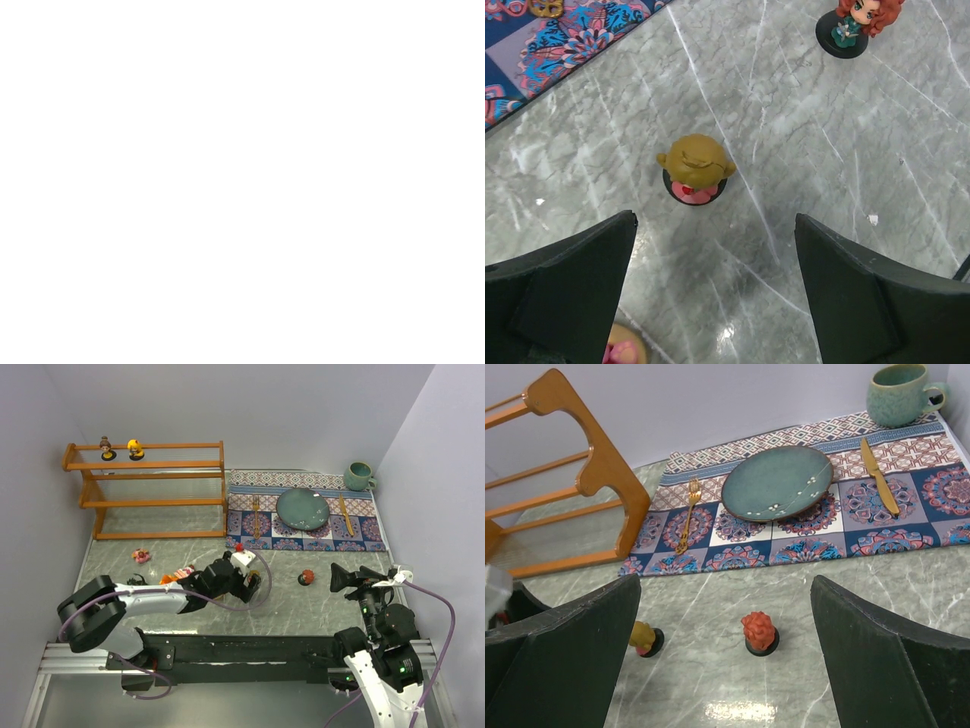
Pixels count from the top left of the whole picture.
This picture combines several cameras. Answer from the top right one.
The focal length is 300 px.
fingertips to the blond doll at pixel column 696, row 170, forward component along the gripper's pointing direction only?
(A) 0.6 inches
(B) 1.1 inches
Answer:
B
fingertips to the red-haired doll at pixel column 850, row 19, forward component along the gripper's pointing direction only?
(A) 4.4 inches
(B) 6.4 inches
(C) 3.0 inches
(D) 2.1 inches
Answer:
B
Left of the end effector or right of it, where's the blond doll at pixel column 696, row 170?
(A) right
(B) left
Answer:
B
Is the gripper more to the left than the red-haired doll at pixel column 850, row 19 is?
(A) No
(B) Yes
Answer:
B
